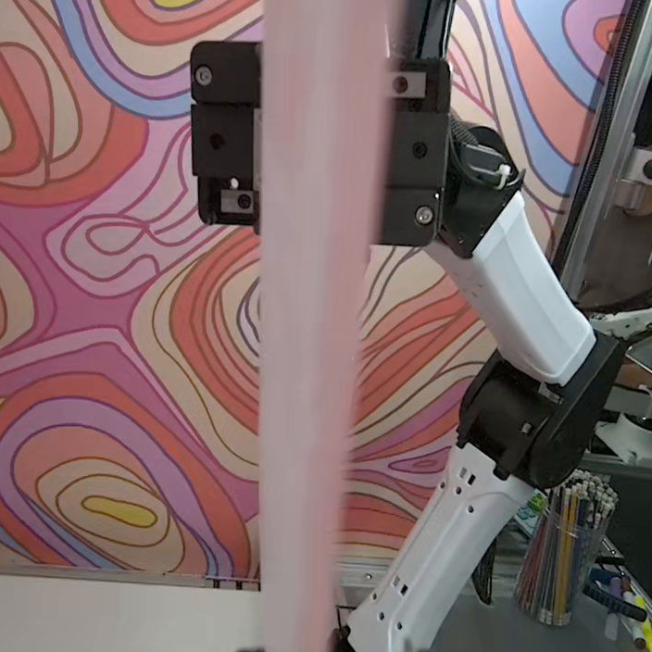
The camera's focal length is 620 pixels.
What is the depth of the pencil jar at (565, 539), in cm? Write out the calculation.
True size ≈ 20.3 cm
Endpoints: (536, 619), (590, 474)
Apparent size = √((590 - 536)² + (619 - 474)²) = 155 px
Distance from the camera = focal length · true size / apparent size = 620 · 20.3 / 155 = 81.2 cm
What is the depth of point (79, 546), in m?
0.81
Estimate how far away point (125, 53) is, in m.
0.63
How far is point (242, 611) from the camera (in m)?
0.75
